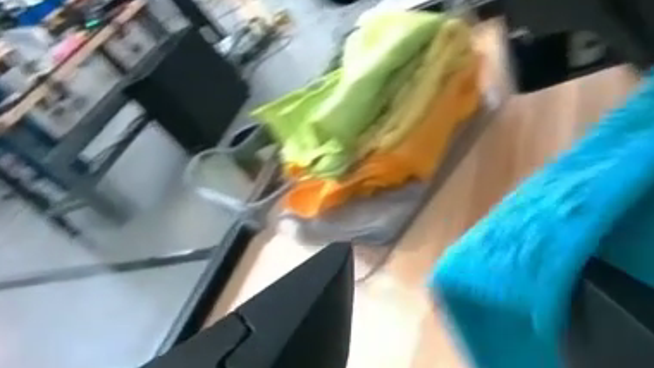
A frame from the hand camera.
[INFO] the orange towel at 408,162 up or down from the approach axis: down
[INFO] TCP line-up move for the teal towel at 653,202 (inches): right 1.3, then up 0.7
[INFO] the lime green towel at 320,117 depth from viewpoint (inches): 16.0
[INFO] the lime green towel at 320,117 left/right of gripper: left
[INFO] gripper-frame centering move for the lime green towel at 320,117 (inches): left 3.0, then down 1.7
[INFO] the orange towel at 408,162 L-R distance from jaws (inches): left 0.5
